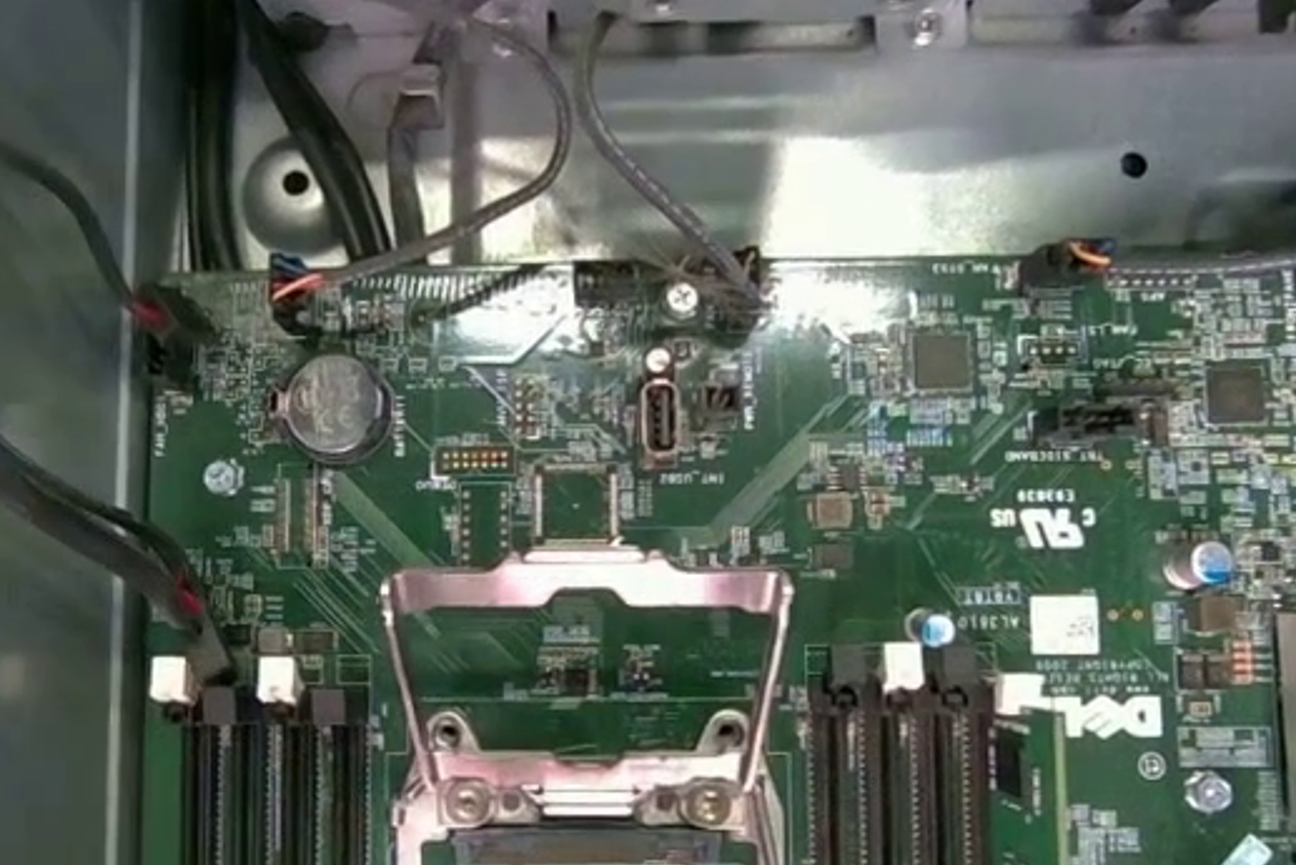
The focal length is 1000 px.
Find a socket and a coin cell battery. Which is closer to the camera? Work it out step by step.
Socket: pixel (585, 848), depth ~ 15.5 cm
Coin cell battery: pixel (334, 407), depth ~ 19.8 cm
Comparison: 15.5 < 19.8
Closer: socket
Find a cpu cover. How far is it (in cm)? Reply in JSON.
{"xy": [585, 582], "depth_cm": 14.5}
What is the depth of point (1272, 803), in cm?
19.0
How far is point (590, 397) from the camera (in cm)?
20.2
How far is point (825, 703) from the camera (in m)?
0.193
